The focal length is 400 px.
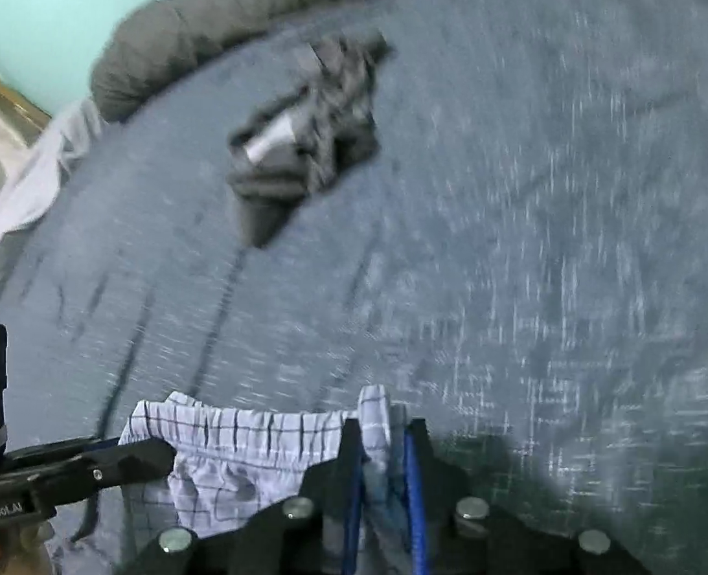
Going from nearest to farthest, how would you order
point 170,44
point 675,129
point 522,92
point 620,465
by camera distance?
1. point 620,465
2. point 675,129
3. point 522,92
4. point 170,44

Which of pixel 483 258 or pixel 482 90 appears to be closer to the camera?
pixel 483 258

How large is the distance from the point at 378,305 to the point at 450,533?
6.29 inches

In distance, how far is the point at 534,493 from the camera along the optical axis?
13.6cm

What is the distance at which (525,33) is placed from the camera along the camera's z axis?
1.039ft

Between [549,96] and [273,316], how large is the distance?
26.0cm

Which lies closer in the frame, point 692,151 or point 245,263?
point 692,151

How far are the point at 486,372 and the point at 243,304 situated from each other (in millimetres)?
177

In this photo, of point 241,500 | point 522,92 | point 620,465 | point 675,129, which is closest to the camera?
point 620,465

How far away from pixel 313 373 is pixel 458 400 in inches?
3.32

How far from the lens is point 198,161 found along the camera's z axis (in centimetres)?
46.9

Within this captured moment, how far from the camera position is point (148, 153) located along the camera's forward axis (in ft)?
2.046

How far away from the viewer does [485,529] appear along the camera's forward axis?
6.6 centimetres

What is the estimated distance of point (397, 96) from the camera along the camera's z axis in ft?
1.125

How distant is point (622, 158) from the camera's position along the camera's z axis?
0.197 metres

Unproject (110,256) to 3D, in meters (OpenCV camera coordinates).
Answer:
(-0.325, -0.049, 0.464)

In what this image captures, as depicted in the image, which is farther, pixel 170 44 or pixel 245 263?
pixel 170 44

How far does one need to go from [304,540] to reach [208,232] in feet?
1.092

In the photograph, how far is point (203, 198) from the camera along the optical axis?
1.327 feet

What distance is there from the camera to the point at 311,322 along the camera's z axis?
24.0 cm

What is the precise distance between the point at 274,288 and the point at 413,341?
0.113 meters

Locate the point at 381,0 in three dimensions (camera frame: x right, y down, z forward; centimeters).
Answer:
(3.4, -47.1, 53.0)

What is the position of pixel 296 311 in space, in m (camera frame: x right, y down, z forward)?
(-0.036, 0.015, 0.252)
